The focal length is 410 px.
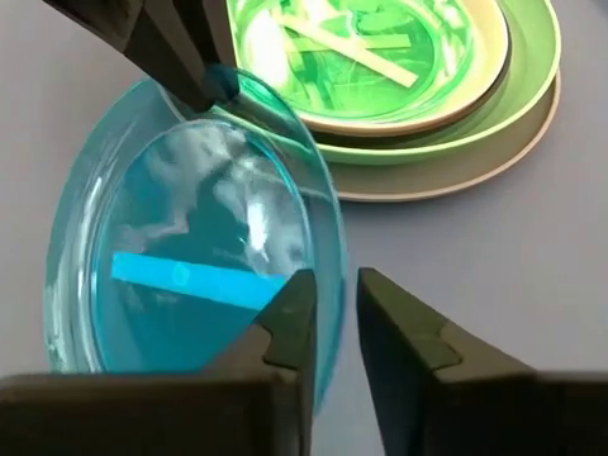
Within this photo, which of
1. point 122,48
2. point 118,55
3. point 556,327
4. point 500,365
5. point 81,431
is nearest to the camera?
point 81,431

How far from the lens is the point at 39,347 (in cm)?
18.7

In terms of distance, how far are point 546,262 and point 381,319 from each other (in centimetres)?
18.4

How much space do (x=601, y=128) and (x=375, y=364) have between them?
0.925 feet

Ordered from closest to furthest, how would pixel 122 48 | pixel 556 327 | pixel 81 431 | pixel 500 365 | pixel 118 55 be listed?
pixel 81 431, pixel 500 365, pixel 122 48, pixel 556 327, pixel 118 55

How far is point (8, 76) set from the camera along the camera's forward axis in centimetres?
28.0

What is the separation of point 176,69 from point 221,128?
0.082 ft

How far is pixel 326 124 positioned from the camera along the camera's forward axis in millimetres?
211

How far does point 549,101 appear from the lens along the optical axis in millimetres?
245

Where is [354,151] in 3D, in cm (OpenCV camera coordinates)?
(2.4, -3.7, 20.2)

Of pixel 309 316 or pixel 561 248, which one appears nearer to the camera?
pixel 309 316

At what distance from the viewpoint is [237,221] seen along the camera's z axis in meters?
0.130

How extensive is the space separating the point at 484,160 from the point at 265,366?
20.7cm

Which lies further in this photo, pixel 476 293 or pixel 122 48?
pixel 476 293

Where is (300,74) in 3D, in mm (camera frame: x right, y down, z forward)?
(-2, -93, 248)

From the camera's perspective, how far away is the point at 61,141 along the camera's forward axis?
0.253m

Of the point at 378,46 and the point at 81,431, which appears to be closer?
the point at 81,431

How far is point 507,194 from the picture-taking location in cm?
24.6

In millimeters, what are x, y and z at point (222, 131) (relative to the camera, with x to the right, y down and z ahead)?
(-28, -33, 140)

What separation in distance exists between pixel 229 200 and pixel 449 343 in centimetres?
8.5

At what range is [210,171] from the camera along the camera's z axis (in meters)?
0.136

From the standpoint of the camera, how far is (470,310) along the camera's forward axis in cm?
20.8

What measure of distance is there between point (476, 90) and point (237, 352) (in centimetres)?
22.1
